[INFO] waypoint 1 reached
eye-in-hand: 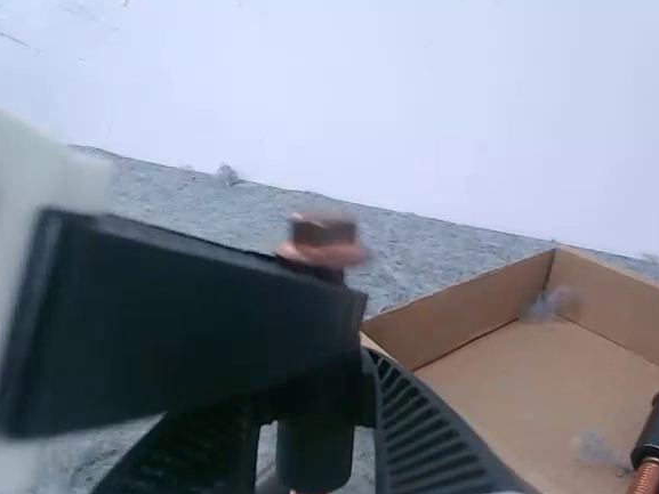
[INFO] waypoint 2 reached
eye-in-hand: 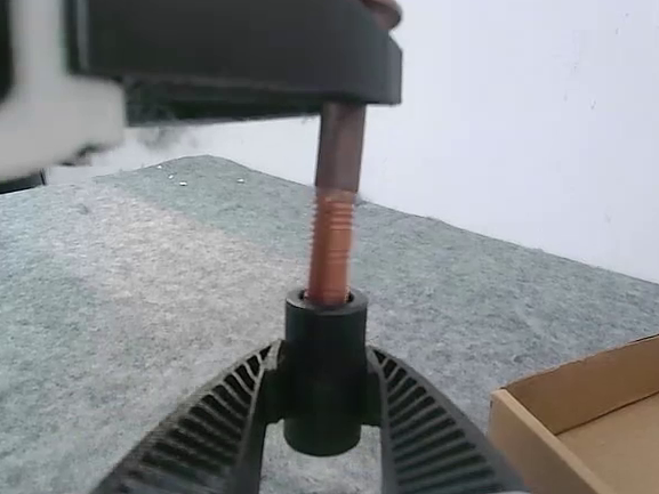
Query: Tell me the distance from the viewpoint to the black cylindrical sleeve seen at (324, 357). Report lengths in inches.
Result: 4.4 in.
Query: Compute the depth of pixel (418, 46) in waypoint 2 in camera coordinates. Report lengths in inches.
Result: 20.1 in.
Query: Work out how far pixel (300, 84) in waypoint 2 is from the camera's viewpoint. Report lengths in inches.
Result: 3.3 in.
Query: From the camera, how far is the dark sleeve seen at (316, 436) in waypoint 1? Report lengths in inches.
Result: 4.6 in.
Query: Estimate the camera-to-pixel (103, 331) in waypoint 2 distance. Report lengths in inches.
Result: 13.5 in.
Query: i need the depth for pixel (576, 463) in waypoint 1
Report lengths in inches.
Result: 8.9 in.
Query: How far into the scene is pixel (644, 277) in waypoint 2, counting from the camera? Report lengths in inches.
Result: 16.8 in.
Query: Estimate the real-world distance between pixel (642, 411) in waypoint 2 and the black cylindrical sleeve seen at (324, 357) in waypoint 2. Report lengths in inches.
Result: 10.1 in.
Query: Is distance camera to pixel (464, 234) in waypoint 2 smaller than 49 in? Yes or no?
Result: Yes.
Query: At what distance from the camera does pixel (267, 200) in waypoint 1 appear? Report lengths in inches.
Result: 21.4 in.
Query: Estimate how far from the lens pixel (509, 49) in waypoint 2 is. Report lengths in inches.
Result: 17.8 in.
